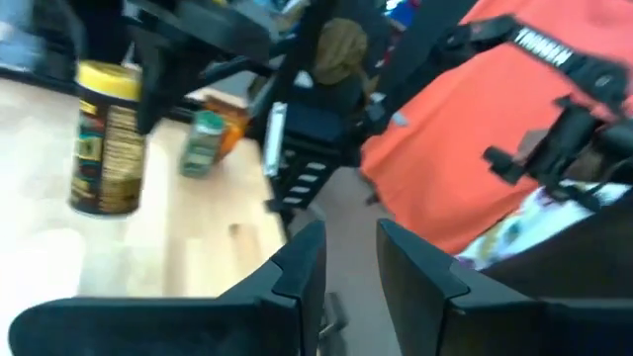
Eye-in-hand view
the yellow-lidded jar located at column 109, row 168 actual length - 111 millimeters
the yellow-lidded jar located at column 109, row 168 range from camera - 229 millimeters
